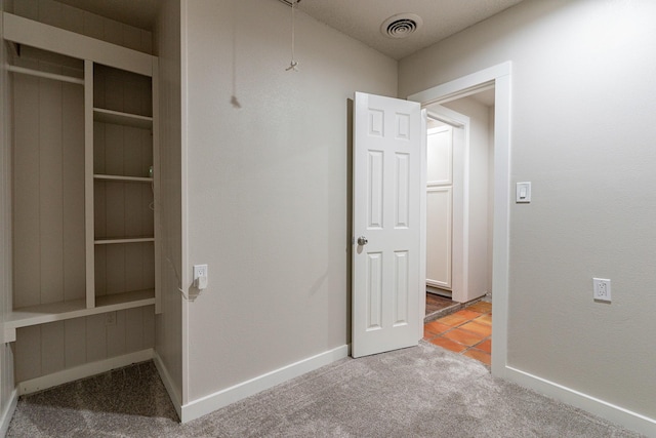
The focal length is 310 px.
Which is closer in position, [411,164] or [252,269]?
[252,269]

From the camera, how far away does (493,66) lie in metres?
2.19

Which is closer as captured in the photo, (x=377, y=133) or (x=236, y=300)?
(x=236, y=300)

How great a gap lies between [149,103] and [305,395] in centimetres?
244

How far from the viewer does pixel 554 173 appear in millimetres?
1932

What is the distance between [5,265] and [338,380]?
6.75 ft

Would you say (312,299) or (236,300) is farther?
(312,299)

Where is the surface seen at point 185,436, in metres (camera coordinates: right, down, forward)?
(-0.74, 1.12, 1.58)

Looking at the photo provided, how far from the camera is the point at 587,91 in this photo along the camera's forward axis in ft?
5.90

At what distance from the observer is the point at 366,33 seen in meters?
2.42

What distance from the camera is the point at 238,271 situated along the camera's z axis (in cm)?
190

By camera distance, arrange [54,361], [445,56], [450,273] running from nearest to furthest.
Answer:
[54,361] < [445,56] < [450,273]

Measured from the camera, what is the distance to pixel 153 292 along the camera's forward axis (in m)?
2.29

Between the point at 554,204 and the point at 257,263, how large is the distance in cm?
193

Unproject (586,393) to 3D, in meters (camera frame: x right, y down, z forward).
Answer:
(1.54, 1.04, 1.82)

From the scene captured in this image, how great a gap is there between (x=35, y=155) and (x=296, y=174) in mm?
1674

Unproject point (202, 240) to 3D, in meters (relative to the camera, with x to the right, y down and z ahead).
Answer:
(-0.72, 0.12, 1.76)

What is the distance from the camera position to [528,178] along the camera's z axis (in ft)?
6.70

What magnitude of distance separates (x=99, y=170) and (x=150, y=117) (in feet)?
1.73

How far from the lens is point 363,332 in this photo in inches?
96.3

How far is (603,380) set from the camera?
5.76 feet

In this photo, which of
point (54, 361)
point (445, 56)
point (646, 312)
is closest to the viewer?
point (646, 312)

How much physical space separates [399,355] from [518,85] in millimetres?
2185
